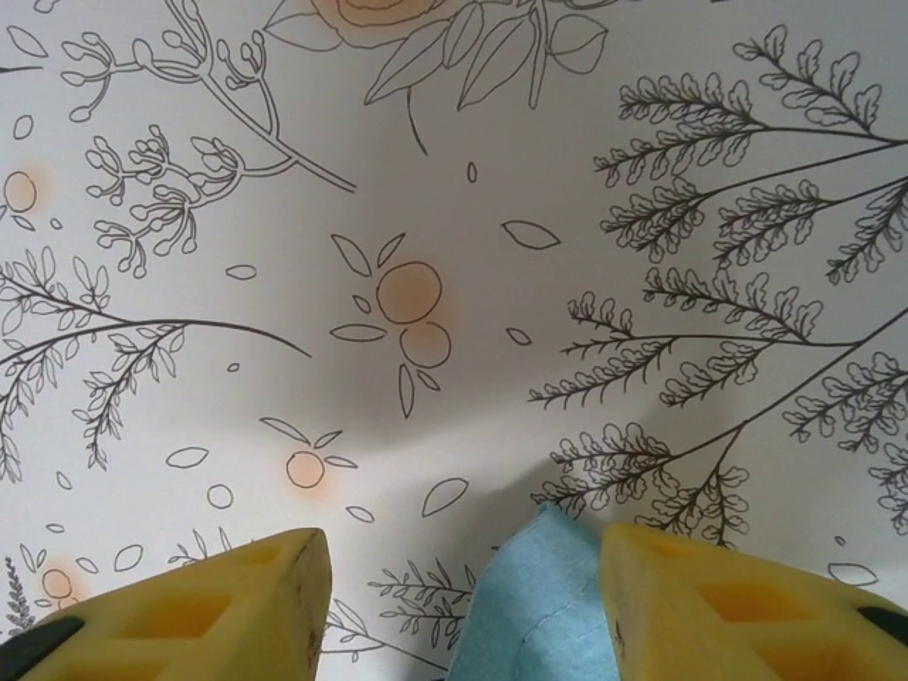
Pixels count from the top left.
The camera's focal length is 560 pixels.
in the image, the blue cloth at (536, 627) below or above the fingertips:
below
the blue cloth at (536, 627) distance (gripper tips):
23 millimetres
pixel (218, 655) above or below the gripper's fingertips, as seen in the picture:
below
